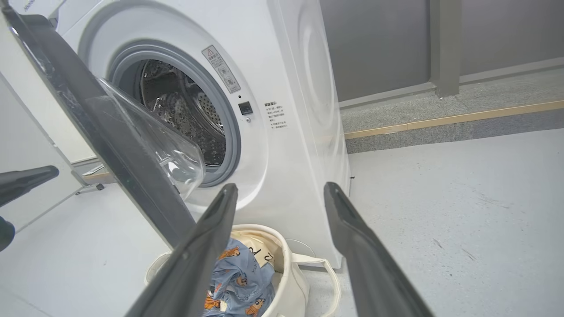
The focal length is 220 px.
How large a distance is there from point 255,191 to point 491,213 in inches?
26.24

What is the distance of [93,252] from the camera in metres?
1.060

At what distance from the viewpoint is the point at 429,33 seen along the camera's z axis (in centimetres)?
102.4

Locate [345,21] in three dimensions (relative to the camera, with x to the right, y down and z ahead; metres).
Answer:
(0.331, -0.684, 1.075)

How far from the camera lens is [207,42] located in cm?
35.5

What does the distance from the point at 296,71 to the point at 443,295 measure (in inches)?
22.23

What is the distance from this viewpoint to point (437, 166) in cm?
82.0

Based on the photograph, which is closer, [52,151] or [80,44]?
[80,44]

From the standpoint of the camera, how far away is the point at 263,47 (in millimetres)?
319

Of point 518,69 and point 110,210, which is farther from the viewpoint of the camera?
point 110,210

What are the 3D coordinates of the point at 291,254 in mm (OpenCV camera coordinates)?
(23, 194, 435)

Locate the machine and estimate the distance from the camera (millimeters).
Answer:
(287, 97), 350 millimeters

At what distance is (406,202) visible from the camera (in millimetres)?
720

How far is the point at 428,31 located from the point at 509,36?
35.4 cm

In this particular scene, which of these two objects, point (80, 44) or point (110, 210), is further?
point (110, 210)

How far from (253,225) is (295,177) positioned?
188 millimetres

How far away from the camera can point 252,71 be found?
343mm

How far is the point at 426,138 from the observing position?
0.941 meters
